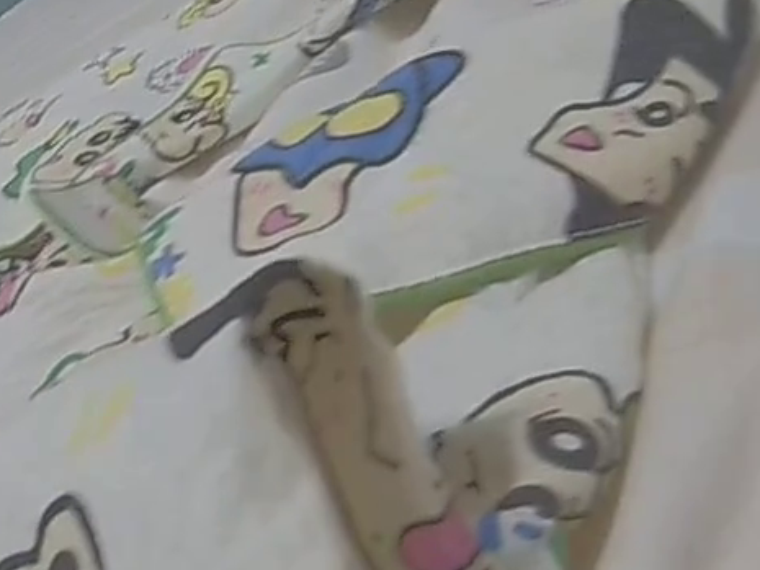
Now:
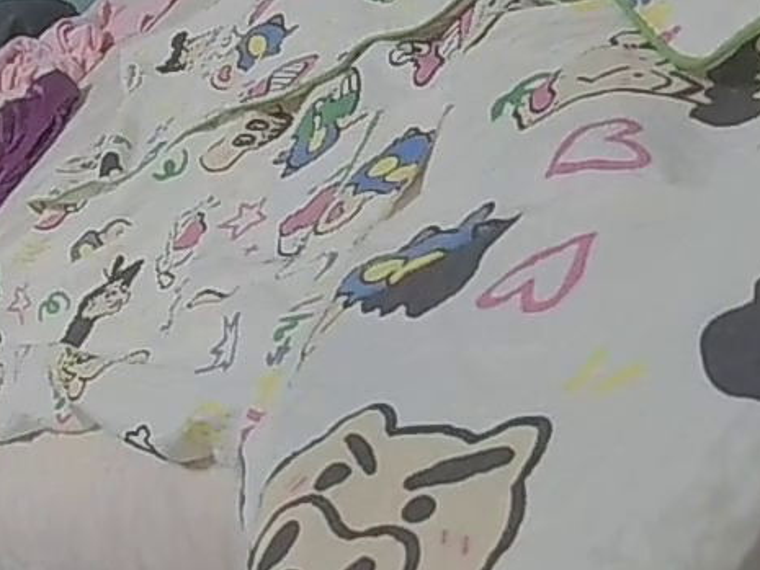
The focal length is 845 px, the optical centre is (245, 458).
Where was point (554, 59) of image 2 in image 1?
[79, 337]
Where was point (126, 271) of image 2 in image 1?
out of view
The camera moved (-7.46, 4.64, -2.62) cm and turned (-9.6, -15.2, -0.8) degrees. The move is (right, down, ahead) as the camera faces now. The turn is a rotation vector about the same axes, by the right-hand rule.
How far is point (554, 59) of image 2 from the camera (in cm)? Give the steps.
Match in image 1: (79, 337)
Lens distortion: too large to triangulate
Estimated depth ≈ 21.0 cm
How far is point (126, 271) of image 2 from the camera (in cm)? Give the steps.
Match in image 1: out of view, so can't triangulate
Estimated depth ≈ 41.0 cm
